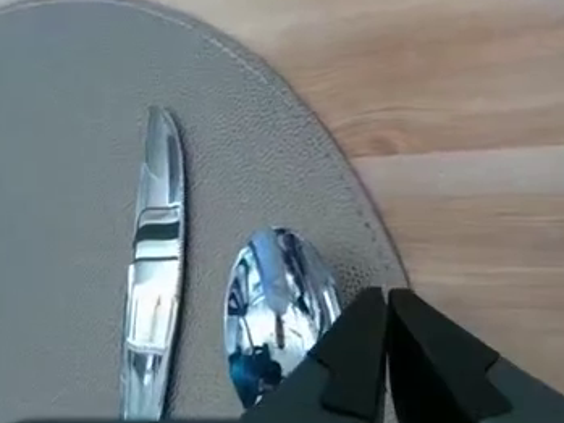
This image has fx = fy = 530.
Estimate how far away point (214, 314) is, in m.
0.149
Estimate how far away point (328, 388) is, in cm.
6.2
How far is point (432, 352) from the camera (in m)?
0.074
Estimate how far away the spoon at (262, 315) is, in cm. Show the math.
Actual span ≈ 3.2 cm
Endpoints: (228, 357), (316, 251)
Apparent span = √((316 - 228)² + (357 - 251)²) = 138 px
Distance = focal length · actual span / apparent span = 530 · 3.2 / 138 = 12.3 cm
